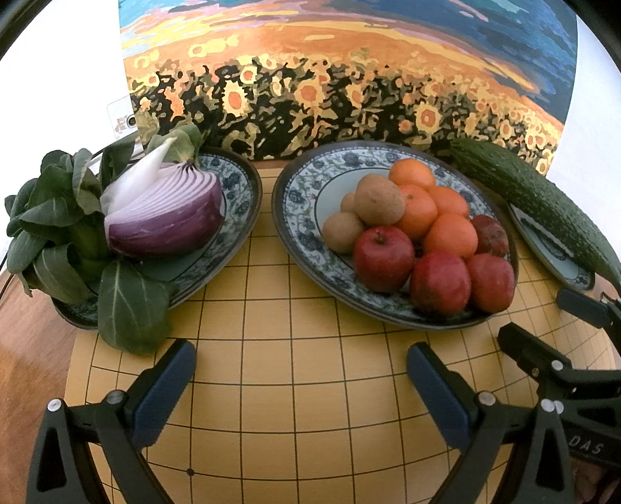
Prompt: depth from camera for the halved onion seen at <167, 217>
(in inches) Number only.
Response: 3.7

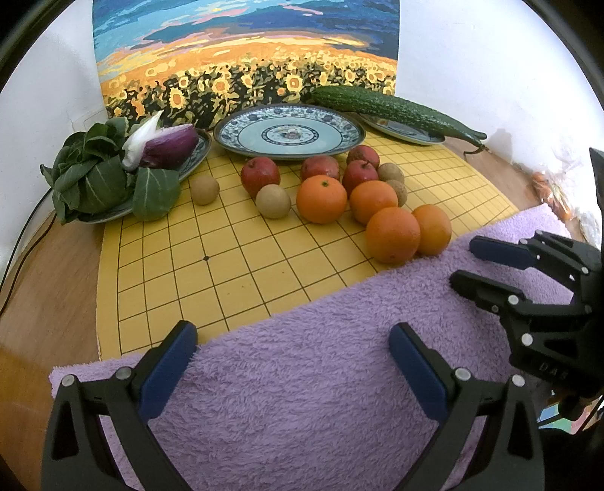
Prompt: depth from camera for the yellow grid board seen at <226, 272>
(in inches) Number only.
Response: 5.5

